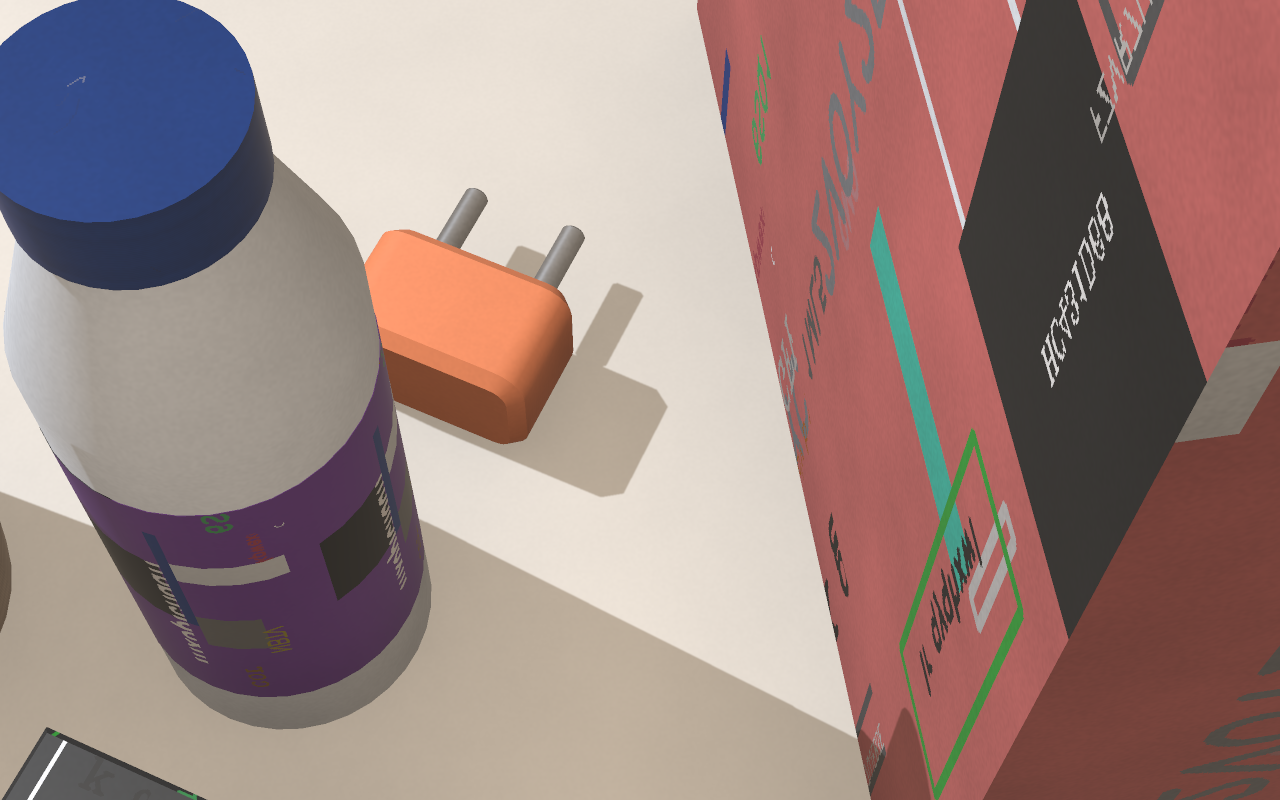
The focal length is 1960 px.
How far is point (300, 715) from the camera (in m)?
0.307
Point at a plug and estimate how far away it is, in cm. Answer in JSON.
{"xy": [471, 326], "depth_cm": 32.1}
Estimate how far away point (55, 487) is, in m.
0.332
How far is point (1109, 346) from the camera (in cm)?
16.3
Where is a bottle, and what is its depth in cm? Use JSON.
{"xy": [206, 363], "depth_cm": 22.1}
